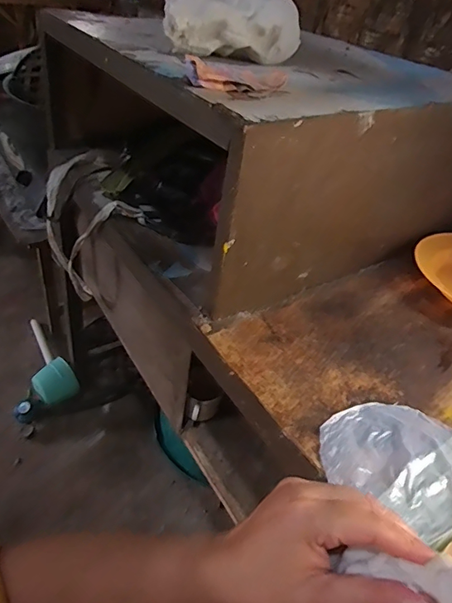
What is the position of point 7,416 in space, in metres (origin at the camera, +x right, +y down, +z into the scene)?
(-0.595, 0.313, 1.204)

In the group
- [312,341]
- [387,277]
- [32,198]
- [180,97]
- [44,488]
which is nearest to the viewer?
[180,97]

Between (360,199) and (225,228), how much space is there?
0.212m

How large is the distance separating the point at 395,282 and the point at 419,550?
474 millimetres

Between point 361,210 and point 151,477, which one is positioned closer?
point 361,210

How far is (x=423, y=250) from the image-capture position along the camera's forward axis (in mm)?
697

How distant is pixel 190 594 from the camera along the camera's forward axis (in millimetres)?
268

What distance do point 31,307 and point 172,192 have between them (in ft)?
3.198

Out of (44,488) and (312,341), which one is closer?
(312,341)

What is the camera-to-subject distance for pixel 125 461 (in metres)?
1.202

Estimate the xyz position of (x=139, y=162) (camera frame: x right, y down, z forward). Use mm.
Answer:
(-163, -262, 827)

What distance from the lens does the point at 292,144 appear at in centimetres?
43.9

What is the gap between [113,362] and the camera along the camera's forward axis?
1.412m

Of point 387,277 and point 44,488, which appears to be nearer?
point 387,277

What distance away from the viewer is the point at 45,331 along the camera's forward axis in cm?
153.1

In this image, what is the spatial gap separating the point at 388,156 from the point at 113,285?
1.779ft

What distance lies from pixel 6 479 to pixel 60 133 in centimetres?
85.4

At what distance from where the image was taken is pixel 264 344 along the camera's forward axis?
0.528 metres

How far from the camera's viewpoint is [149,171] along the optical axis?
0.810m

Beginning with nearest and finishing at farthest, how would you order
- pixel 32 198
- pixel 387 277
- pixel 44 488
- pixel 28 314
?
pixel 387 277 < pixel 44 488 < pixel 32 198 < pixel 28 314

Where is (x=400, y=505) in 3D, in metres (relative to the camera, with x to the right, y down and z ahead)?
(0.148, 0.173, 0.391)

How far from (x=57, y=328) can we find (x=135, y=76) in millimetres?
1095

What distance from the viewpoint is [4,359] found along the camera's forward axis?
1395 millimetres
